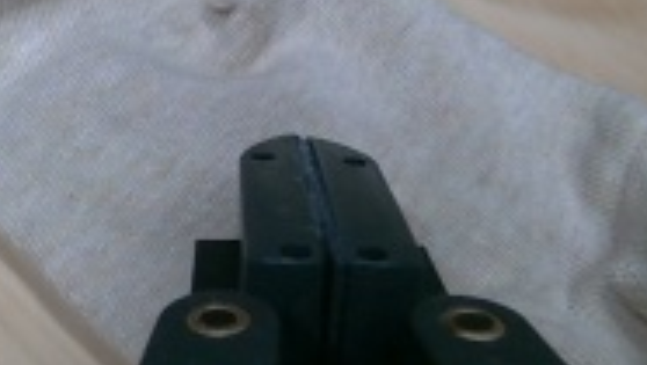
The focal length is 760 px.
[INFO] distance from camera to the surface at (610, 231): 10.3 centimetres
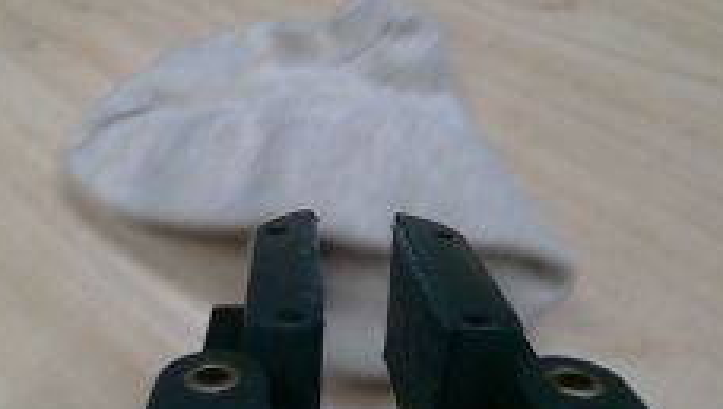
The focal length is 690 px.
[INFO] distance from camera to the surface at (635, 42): 21.8 centimetres
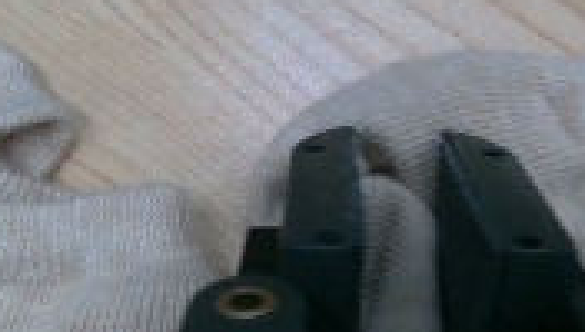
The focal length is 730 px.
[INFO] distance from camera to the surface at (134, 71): 12.7 centimetres
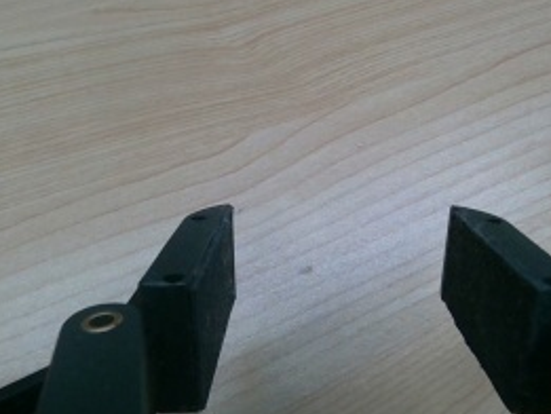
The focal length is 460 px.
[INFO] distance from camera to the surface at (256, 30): 20.3 centimetres
